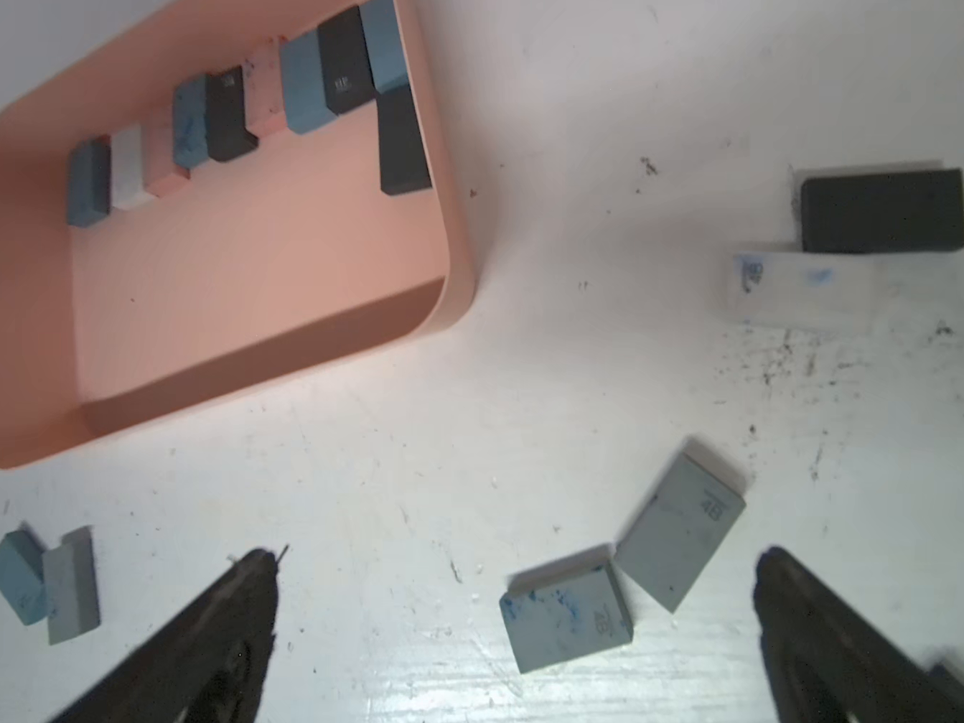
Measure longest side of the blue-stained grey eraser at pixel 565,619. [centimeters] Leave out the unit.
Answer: 4.6
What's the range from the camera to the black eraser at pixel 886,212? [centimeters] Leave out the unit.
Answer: 16.1
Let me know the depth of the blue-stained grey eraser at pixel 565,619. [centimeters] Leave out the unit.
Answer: 17.7
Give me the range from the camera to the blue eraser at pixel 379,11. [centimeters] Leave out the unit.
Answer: 23.4
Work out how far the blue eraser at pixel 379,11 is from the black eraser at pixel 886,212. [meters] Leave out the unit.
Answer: 0.228
